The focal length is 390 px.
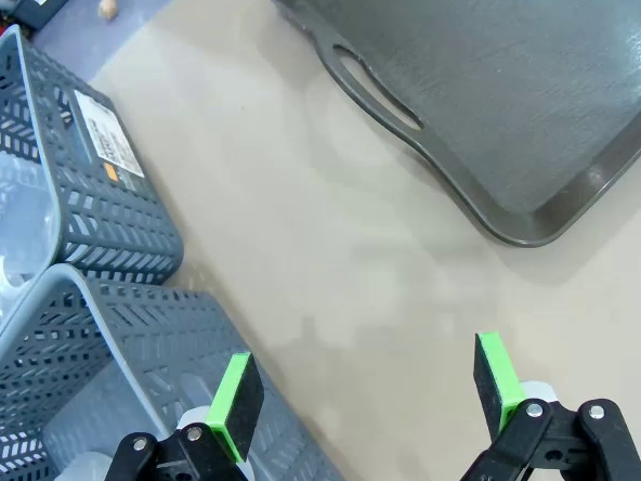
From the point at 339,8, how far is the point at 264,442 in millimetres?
301

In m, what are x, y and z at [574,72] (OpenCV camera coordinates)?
(0.177, -0.118, 0.217)

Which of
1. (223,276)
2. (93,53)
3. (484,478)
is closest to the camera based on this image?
(484,478)

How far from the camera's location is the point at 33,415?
0.267 m

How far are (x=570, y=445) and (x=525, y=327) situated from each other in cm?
15.4

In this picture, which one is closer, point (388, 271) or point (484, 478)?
point (484, 478)

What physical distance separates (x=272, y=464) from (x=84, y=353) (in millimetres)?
161

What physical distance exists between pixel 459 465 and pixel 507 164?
0.648 feet

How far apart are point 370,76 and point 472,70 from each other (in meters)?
0.071

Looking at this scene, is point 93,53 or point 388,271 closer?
point 388,271

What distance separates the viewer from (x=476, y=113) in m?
0.234

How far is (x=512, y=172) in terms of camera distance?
0.225 m

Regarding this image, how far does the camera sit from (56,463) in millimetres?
300

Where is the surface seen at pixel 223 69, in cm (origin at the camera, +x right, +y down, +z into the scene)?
(-7.8, -13.7, 29.1)

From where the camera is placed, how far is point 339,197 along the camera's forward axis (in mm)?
256

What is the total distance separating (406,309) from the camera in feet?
0.779

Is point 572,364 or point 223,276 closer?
point 572,364

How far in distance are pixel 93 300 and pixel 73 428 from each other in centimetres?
25.7

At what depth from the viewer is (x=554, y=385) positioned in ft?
0.678

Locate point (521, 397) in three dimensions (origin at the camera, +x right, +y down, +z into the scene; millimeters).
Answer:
(55, 43, 92)

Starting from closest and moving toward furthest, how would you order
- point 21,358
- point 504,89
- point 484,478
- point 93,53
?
point 484,478, point 21,358, point 504,89, point 93,53

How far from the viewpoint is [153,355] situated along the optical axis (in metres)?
0.162

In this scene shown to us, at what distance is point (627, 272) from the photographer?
20.1 centimetres
